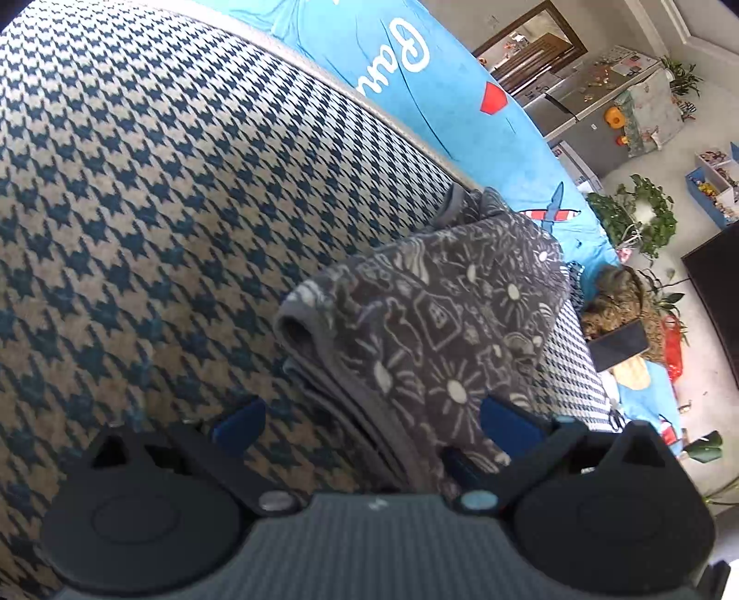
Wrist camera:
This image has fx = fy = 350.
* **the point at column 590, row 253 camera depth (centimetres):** 78.0
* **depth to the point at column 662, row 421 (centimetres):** 55.8
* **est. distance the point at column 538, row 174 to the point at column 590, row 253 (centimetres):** 33.3
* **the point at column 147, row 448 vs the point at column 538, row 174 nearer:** point at column 147, row 448
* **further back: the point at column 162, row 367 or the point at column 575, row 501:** point at column 162, row 367
